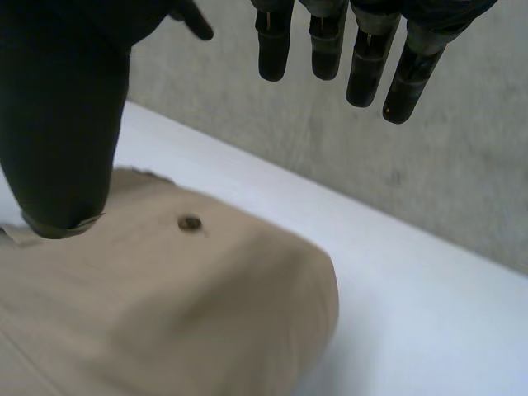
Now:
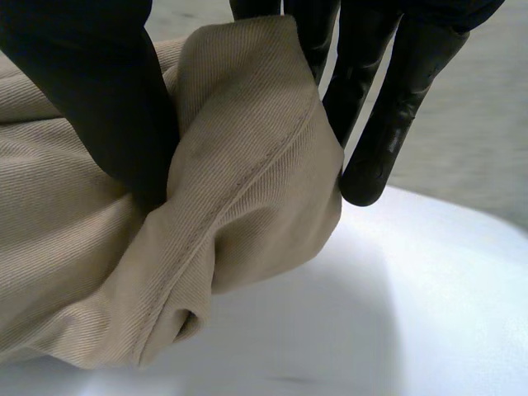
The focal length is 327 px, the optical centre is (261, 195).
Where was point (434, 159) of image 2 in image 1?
out of view
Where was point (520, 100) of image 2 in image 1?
out of view
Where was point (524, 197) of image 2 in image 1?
out of view
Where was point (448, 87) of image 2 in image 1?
out of view
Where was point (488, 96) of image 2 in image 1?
out of view
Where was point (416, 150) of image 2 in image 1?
out of view
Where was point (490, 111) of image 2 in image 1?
out of view
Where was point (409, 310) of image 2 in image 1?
out of view
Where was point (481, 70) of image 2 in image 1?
out of view
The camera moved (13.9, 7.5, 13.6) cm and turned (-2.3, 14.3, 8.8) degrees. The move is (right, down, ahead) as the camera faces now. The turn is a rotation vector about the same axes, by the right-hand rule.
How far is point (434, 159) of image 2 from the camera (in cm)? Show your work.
In image 1: out of view, so can't triangulate
Estimated depth: about 45.4 cm
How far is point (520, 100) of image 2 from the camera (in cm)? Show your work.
In image 1: out of view, so can't triangulate
Estimated depth: about 40.6 cm
